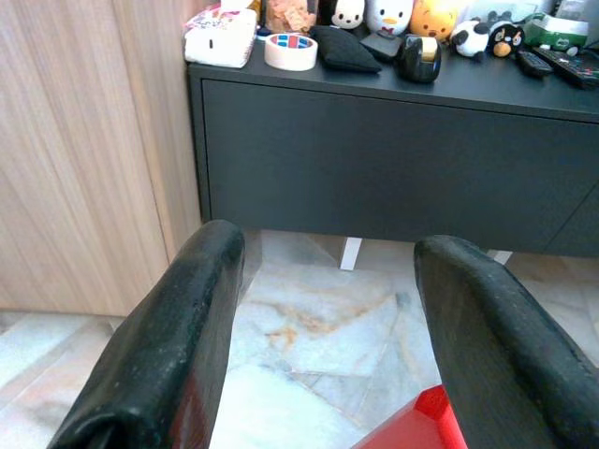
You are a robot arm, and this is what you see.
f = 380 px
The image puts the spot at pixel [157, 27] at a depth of 0.51 meters.
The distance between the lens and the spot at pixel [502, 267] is 0.08 meters.
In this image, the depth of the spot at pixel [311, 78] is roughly 0.65 meters.
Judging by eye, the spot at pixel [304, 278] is 1.06 meters from the camera.
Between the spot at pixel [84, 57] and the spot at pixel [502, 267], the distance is 0.51 meters.
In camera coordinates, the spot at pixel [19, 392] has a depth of 0.76 meters.
